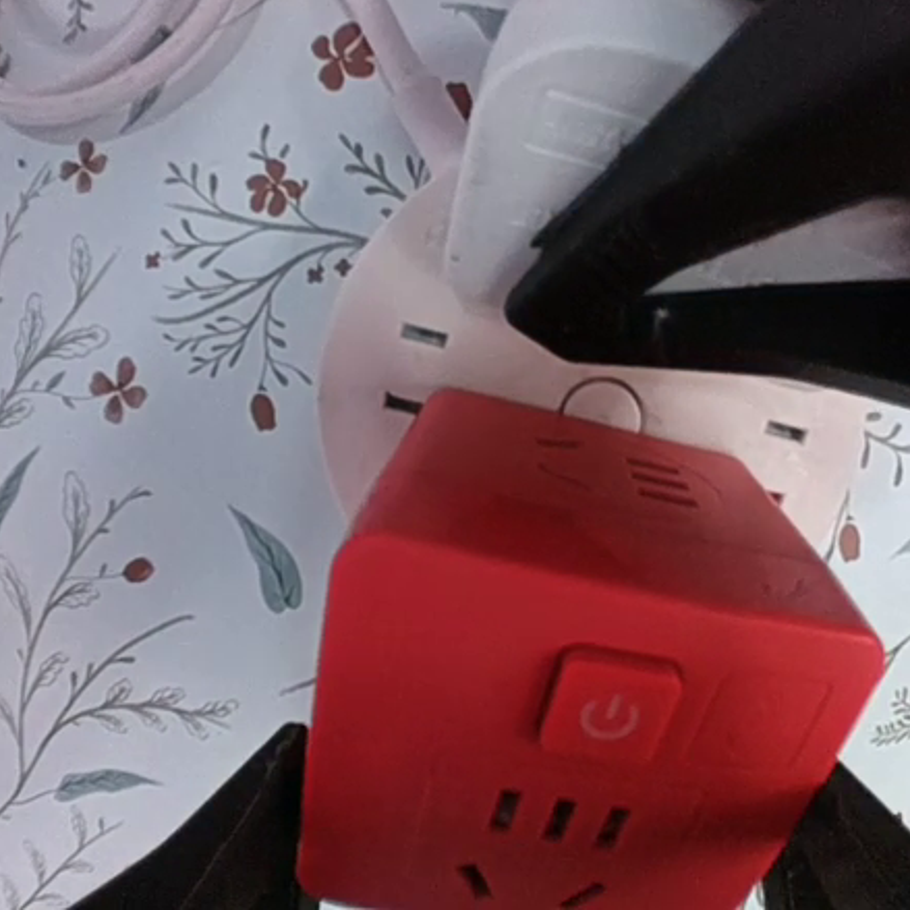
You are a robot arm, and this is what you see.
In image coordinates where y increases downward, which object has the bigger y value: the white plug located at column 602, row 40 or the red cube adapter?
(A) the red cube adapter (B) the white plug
A
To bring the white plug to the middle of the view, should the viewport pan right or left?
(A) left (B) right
B
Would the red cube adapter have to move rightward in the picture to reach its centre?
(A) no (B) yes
A
